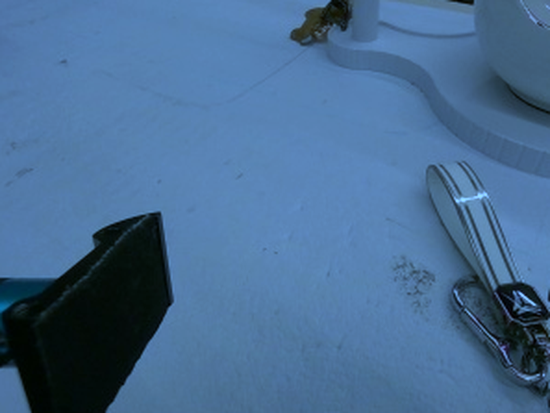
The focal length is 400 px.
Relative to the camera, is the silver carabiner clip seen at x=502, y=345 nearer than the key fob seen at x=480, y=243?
yep
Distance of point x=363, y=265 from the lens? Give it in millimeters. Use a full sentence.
The depth of point x=363, y=265 is 173 mm.
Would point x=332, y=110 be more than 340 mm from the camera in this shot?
nope
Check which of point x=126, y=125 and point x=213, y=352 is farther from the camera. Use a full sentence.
Of point x=126, y=125 and point x=213, y=352, the more remote from the camera is point x=126, y=125.
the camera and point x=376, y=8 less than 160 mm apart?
nope
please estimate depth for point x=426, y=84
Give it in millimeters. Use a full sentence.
From the viewpoint of this photo, point x=426, y=84 is 258 mm away.
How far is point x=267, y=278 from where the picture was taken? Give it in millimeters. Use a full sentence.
Measured from the camera, point x=267, y=278 is 174 mm away.
